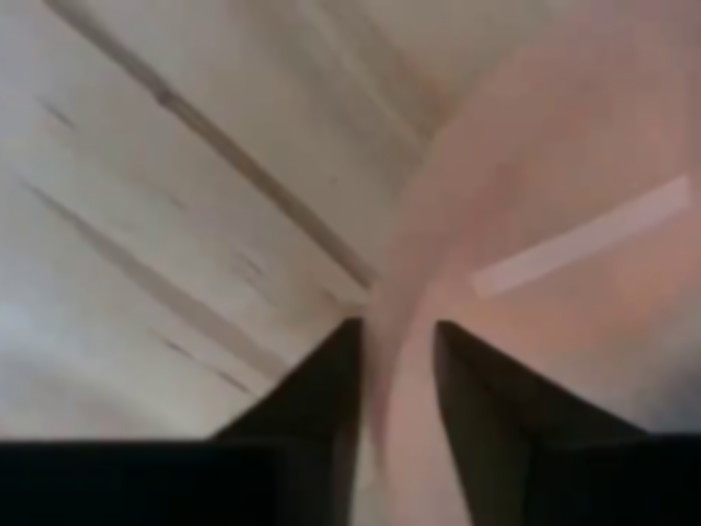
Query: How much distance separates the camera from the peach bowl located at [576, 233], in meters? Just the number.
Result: 0.155
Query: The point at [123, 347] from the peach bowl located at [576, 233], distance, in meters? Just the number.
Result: 0.153
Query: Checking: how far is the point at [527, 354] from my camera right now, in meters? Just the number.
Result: 0.178
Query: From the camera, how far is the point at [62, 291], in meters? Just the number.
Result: 0.141
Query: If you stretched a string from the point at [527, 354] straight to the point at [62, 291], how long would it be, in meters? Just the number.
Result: 0.159
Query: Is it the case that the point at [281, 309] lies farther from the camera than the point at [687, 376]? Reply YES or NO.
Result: NO
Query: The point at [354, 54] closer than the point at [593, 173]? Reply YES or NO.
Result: YES
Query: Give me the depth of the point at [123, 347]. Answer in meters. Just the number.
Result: 0.154
